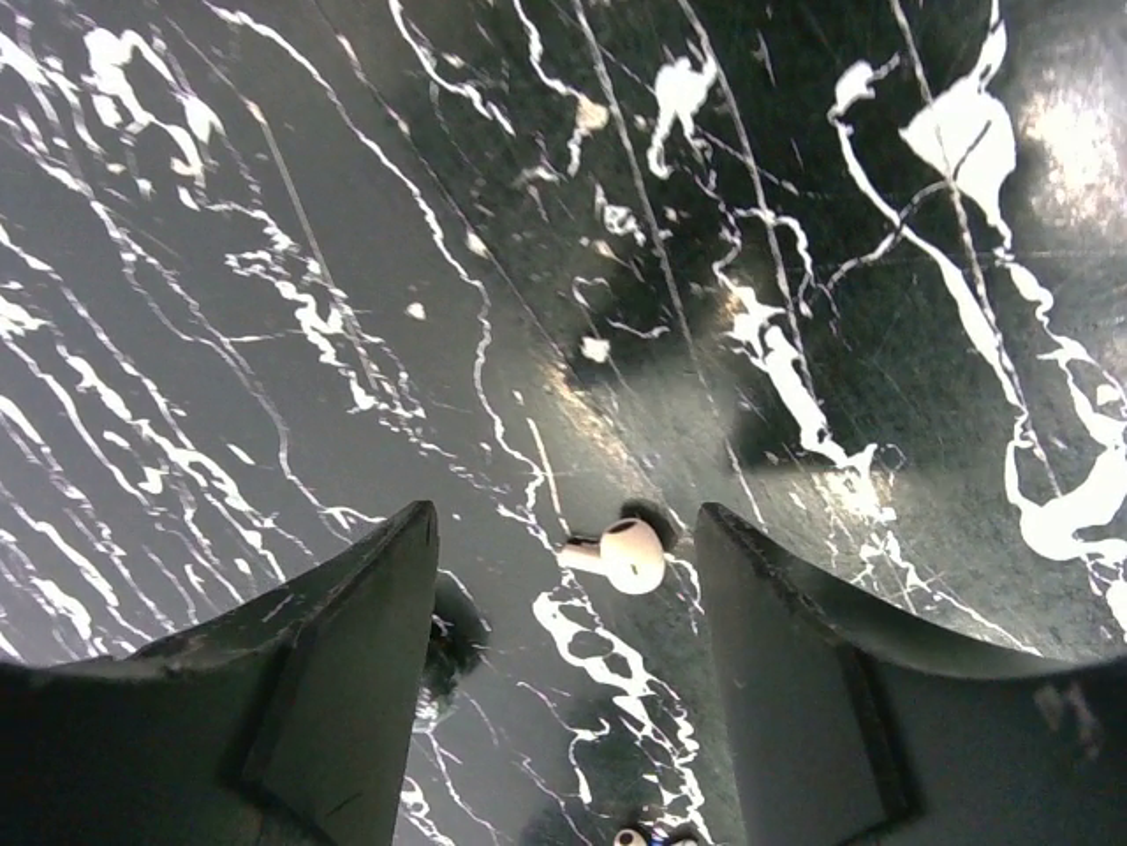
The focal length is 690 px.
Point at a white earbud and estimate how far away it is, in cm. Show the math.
Position in the image: (627, 554)
Opposite edges: (606, 577), (632, 519)
Size in pixels = sqrt((632 - 606)^2 + (577 - 519)^2) = 64 px
Physical size ≈ 1.6 cm
Depth = focal length * physical size / size in pixels = 690 * 1.6 / 64 = 17.2 cm
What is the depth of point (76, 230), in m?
0.214
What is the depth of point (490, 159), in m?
0.147
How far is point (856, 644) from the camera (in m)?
0.073
